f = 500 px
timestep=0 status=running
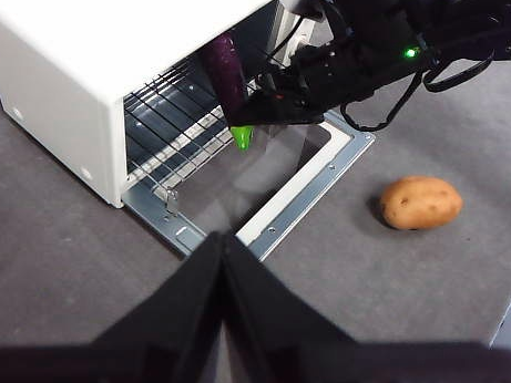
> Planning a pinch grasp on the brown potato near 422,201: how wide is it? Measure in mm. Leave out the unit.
62
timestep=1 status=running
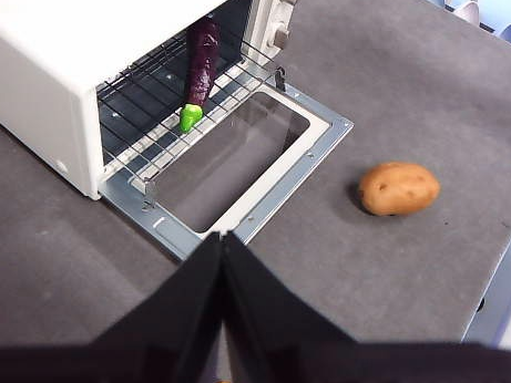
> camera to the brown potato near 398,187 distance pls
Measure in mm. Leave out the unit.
583
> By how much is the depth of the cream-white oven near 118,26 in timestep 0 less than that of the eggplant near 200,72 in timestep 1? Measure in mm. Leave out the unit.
93
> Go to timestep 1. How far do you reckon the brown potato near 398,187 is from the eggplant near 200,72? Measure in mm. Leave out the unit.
264
